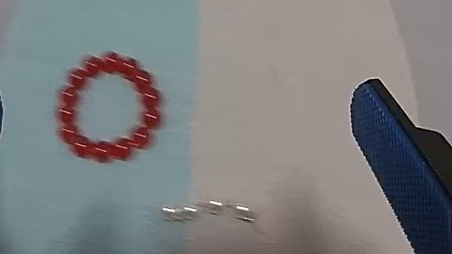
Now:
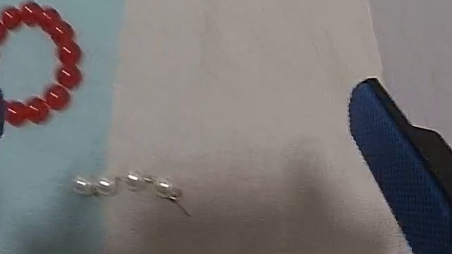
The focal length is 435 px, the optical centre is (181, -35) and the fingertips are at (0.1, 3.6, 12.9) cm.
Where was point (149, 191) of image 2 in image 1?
[229, 214]
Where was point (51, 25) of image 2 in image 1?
[131, 73]
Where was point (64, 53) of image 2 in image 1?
[146, 98]
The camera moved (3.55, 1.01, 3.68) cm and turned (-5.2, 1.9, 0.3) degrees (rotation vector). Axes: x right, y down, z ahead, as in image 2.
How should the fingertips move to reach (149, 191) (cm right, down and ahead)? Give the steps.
Match in image 1: (229, 214)
Lens distortion: too large to triangulate
Depth ≈ 19.2 cm
Right of the camera ≈ -1.6 cm
Down from the camera ≈ 11.2 cm
Offset = (right, down, depth) - fingertips = (-1.6, 11.2, 19.2) - (0.1, 3.6, 12.9) = (-1.7, 7.6, 6.3) cm
Is that point where the fingertips would close? no
